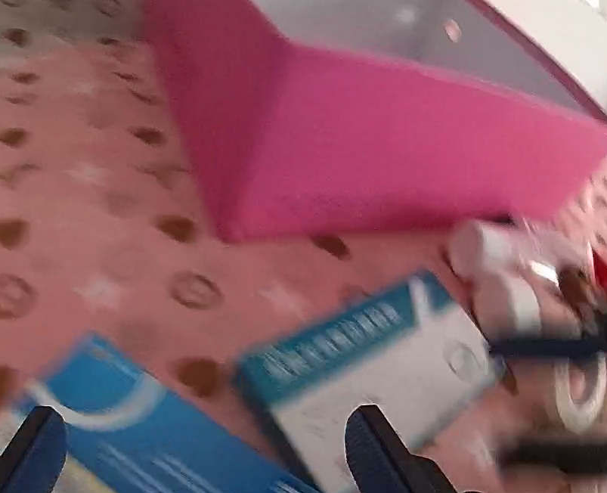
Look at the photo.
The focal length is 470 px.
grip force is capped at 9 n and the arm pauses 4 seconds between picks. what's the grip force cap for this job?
9 n
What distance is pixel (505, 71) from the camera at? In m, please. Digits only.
0.362
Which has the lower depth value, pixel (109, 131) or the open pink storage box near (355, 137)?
open pink storage box near (355, 137)
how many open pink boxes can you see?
there's one open pink box.
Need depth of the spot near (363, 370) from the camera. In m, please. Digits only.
0.170
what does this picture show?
a blurry close-up of a few small cartons and an open pink box on a pink patterned cloth, with dark gripper tips at the bottom edge.
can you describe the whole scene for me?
a pink cloth printed with brown spots, rings and pale stars covers the surface, and an open bright pink box sits at the top. a blue carton and a teal and white carton lie near the dark gripper tips at the bottom, and some small white items are bunched up on the right. the picture is quite blurry.
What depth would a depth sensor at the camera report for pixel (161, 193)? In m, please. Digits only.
0.220
